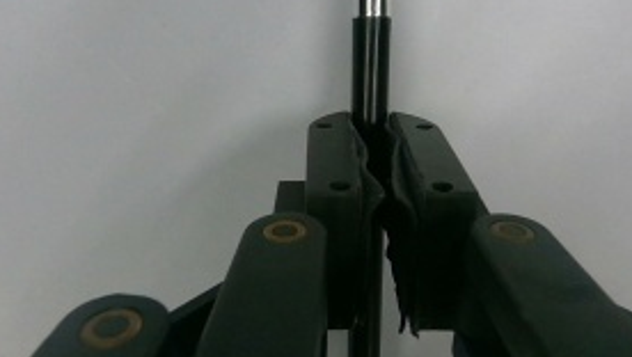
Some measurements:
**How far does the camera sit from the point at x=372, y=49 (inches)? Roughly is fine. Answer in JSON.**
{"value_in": 4}

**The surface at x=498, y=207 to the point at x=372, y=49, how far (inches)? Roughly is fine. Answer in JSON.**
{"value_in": 2}

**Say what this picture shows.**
A dark robotic gripper is holding a black rod with a shiny metal section at its top, against a plain light grey background.

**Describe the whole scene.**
Two dark gripper jaws with jointed arms come up from the bottom of the view and close around an upright black rod. The rod has a shiny silver section at the top edge of the photo, and the strips lining the jaws look worn and ragged. Behind everything is a plain, pale grey surface with soft shadows.

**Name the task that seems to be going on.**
Gripping a black rod

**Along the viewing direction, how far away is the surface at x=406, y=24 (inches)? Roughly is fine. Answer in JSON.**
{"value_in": 4}

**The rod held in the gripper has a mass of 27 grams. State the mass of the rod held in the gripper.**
The rod has a mass of 27 grams.

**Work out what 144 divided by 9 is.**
144 divided by 9 is 16.

